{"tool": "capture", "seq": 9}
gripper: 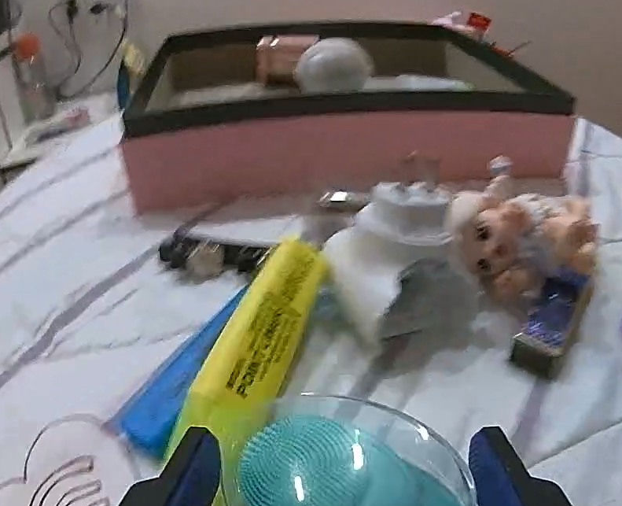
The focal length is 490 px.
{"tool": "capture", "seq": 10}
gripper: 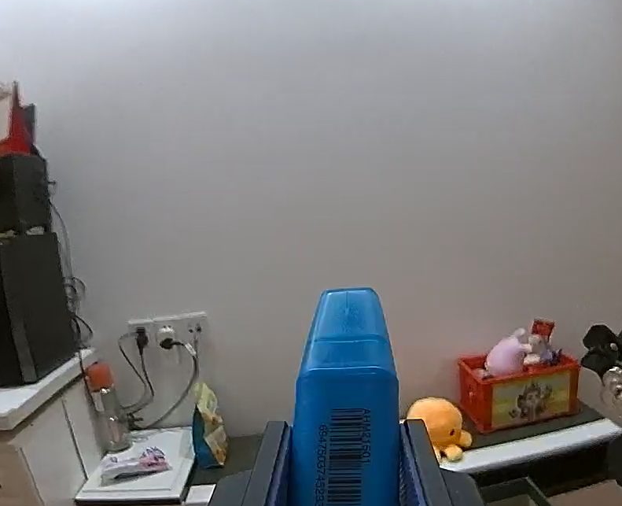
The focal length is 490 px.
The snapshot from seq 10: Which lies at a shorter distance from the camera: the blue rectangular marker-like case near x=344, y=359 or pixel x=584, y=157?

The blue rectangular marker-like case near x=344, y=359.

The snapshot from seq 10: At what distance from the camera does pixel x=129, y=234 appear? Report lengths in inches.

About 53.0 inches.

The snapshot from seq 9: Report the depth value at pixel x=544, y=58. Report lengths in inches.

About 58.5 inches.

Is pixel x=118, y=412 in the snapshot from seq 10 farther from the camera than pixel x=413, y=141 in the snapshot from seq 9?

Yes.

